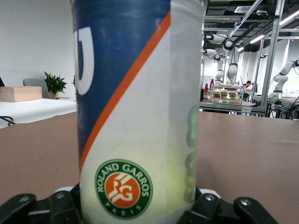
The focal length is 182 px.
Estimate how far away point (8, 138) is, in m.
0.472
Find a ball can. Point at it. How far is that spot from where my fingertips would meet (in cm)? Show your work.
Where the fingertips would meet: pixel (139, 182), depth ≈ 16.4 cm
Ball can: pixel (136, 107), depth ≈ 8.2 cm
Forward = object depth - fingertip depth = 8.2 - 16.4 = -8.2 cm
Right of the fingertips ≈ 0.4 cm
Down from the fingertips ≈ -6.5 cm
Distance = √(forward² + right² + down²) = √((-8.2)² + 0.4² + (-6.5)²) = 10.5 cm
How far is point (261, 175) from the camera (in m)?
0.355
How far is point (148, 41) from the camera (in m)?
0.078
